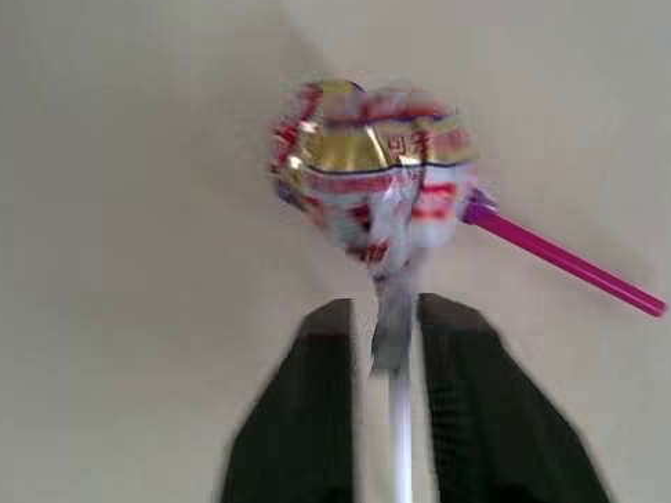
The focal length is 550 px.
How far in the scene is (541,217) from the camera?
0.116m

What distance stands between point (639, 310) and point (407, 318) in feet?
0.180

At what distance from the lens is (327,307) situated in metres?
0.093

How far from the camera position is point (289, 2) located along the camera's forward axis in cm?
12.1

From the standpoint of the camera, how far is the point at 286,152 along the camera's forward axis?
3.88 inches

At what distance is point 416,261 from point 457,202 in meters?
0.013

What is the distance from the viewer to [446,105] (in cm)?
11.6

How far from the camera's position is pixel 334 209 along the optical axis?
0.311ft

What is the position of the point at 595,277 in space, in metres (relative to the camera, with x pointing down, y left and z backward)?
(0.005, -0.056, -0.115)

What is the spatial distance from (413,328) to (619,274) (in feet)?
0.164

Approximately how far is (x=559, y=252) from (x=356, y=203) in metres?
0.051

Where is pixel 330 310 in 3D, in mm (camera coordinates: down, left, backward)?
(10, 1, -92)

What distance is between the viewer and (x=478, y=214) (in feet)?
0.372

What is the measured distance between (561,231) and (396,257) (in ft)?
0.140

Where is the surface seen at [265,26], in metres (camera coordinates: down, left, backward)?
(-0.049, 0.015, -0.120)

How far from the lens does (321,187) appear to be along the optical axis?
0.094 meters

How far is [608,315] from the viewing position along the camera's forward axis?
115 millimetres

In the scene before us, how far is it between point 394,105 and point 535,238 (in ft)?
0.144
